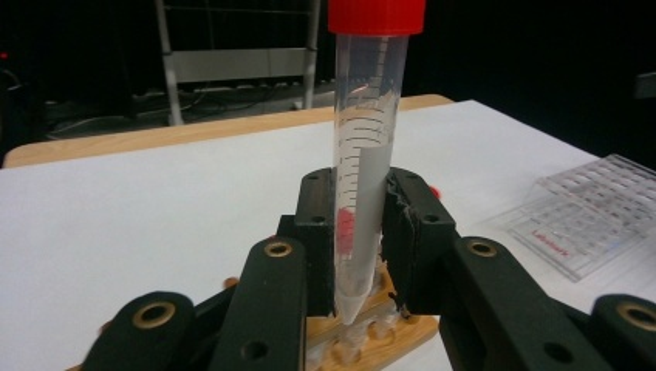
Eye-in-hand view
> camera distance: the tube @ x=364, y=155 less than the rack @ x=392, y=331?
Yes.
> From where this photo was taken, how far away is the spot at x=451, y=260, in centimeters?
About 6.7 cm.
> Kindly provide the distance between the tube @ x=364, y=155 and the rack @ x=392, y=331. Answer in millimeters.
About 197 mm.
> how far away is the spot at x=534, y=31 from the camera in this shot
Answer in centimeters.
About 104.1 cm.
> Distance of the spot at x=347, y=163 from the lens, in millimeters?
About 81 mm.
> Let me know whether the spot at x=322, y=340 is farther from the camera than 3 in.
Yes.
